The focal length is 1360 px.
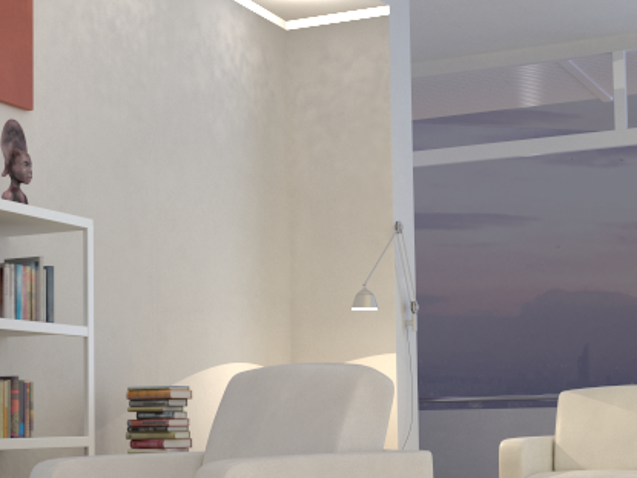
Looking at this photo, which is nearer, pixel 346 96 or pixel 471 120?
pixel 346 96

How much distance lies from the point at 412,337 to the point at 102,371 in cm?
247

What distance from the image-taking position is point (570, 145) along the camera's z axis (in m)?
10.6

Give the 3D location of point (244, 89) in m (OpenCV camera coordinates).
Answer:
(-0.44, -0.89, 8.23)

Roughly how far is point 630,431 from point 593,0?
3.42 metres

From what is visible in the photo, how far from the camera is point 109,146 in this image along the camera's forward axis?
6867 mm

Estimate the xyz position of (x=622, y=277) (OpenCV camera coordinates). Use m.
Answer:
(3.52, 0.45, 15.71)

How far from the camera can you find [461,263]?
15.2 metres

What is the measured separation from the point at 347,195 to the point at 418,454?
14.9 ft

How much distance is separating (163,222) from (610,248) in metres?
9.43

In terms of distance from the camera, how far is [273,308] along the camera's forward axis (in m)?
8.36

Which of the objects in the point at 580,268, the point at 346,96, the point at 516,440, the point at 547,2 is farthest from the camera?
the point at 580,268

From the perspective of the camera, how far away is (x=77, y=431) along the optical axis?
21.1 feet

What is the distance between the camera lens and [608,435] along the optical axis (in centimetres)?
762

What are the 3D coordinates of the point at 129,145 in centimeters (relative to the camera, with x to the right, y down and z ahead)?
(-97, -48, 703)

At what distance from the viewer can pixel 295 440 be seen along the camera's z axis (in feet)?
13.5

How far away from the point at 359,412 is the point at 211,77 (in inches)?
162

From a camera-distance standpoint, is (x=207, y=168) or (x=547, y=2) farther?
(x=547, y=2)

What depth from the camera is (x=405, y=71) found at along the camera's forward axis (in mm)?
8716

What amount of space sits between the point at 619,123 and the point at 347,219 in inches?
117

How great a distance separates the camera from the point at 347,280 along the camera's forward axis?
27.6 feet

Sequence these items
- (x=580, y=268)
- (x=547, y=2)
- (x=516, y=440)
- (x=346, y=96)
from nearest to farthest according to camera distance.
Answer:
(x=516, y=440)
(x=346, y=96)
(x=547, y=2)
(x=580, y=268)
